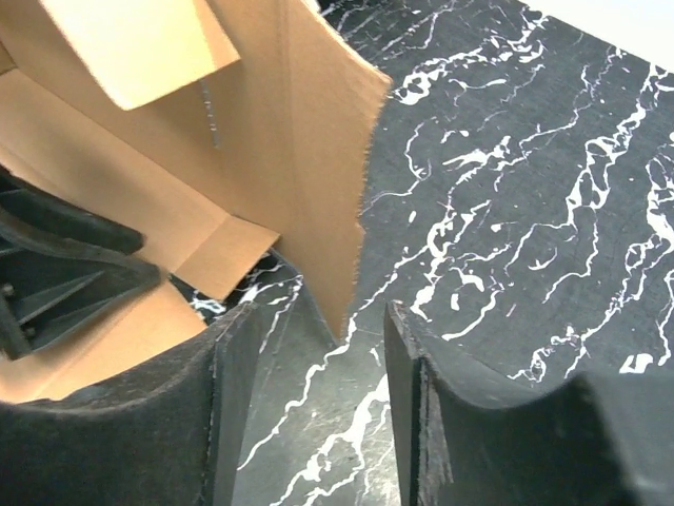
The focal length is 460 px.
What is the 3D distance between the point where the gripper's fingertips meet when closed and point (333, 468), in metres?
0.133

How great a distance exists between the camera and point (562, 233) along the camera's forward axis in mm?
320

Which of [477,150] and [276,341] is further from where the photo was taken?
[477,150]

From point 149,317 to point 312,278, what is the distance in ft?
0.341

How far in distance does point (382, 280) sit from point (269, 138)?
12.6 centimetres

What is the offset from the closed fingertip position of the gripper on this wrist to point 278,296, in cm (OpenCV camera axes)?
(-3.1, 0.9, 14.2)

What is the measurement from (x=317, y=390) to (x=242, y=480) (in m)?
0.061

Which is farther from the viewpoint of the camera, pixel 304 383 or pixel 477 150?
pixel 477 150

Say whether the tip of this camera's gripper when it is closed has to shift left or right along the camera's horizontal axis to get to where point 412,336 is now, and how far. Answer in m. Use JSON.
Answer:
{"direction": "right", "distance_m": 0.024}

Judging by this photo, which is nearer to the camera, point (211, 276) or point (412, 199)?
point (211, 276)

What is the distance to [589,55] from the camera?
419 mm

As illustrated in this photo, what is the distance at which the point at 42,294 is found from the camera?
228 mm

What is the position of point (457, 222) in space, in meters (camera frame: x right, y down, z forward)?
(0.085, -0.021, 0.322)

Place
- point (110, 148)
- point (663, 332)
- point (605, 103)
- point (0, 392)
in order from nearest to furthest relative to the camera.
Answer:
point (0, 392), point (663, 332), point (110, 148), point (605, 103)

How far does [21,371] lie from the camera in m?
0.263

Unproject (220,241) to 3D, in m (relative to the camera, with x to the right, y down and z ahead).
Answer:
(-0.076, -0.007, 0.299)

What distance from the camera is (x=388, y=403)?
0.850ft

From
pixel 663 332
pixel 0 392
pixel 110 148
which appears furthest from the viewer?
pixel 110 148

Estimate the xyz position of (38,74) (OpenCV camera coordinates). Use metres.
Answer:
(-0.241, -0.144, 0.369)

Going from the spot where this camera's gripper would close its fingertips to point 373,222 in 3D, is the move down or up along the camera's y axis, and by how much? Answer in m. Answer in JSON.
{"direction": "up", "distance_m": 0.040}

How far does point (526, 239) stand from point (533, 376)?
97 millimetres

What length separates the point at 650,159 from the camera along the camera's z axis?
35.6 cm

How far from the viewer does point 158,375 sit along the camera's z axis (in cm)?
8.3

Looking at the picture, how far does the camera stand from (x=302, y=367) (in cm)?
26.9

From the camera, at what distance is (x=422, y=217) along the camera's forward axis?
1.061 feet

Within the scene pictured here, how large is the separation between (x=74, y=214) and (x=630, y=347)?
34.5cm

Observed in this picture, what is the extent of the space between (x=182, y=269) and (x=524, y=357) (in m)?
0.221
